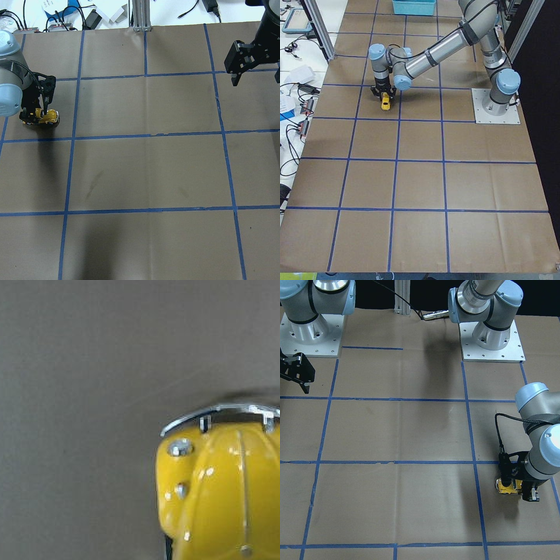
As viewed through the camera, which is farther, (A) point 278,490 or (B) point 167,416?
(B) point 167,416

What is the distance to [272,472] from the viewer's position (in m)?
0.130

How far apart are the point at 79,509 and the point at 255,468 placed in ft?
0.208

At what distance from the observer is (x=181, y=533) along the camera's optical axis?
0.133 m

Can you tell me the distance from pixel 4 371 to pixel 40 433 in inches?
0.84

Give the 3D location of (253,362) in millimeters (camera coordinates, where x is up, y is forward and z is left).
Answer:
(18, 152, -35)

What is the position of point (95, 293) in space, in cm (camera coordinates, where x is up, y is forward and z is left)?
(3.7, 15.2, 1.3)

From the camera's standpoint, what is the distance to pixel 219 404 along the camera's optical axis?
15.5cm

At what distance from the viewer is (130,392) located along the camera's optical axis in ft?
0.514

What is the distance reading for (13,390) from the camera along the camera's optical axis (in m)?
0.159

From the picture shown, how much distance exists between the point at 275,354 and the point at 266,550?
61 mm

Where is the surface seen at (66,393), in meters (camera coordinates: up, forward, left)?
(0.008, 0.158, 0.022)

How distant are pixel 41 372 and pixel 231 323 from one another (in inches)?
2.34

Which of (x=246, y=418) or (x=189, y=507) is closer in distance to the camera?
(x=189, y=507)

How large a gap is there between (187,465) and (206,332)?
4.2 centimetres

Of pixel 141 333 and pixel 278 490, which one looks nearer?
pixel 278 490

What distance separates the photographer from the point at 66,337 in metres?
0.155

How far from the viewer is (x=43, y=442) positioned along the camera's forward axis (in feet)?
0.530

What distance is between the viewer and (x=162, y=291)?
150 mm

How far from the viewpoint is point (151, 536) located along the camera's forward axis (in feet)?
0.542
